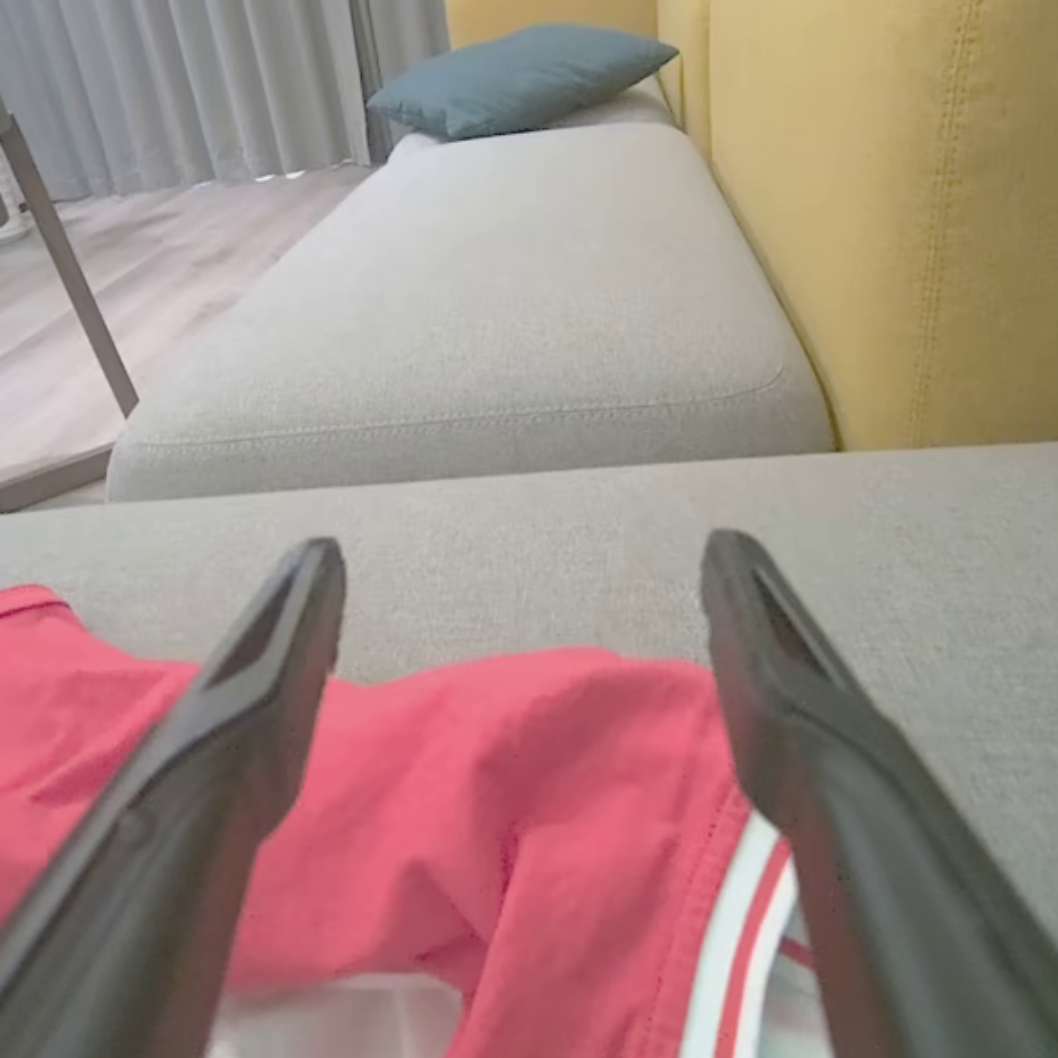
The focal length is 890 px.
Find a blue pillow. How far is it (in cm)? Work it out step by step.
Location: (496, 89)
Endpoints: (391, 120), (653, 40)
Apparent size = √((653 − 391)² + (120 − 40)²) = 274 px
Physical size ≈ 53.4 cm
Depth = focal length × physical size ÷ apparent size = 890 × 53.4 ÷ 274 = 173.5 cm
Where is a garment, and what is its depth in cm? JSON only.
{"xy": [519, 840], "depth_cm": 18.5}
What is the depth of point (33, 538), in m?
0.486
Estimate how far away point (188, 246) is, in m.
2.831
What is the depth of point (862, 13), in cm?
55.6
